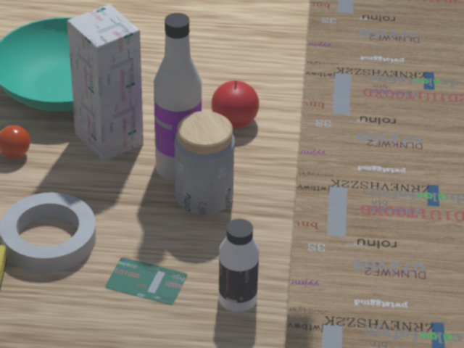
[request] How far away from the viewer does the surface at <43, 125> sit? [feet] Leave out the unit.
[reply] 6.2
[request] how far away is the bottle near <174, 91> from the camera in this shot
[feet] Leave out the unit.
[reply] 5.6
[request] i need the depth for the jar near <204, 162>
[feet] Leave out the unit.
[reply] 5.5
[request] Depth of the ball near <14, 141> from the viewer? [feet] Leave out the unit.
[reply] 5.9
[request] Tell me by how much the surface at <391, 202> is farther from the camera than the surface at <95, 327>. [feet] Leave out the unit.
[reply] 4.1
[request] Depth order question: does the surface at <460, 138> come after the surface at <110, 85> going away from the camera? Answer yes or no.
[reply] yes
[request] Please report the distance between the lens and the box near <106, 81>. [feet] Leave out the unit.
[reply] 5.7
